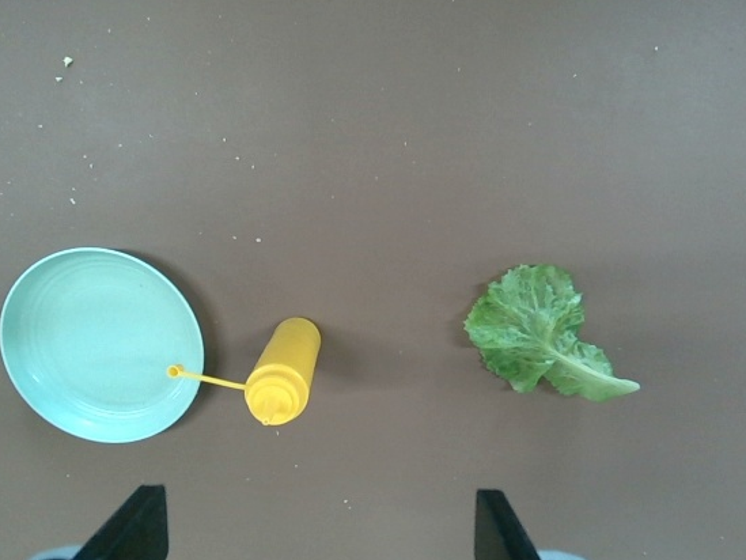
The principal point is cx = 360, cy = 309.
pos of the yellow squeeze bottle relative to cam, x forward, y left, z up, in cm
(38.5, 5.5, -4.5)
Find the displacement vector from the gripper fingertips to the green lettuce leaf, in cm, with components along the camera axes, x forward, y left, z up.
(33.6, -17.6, 3.8)
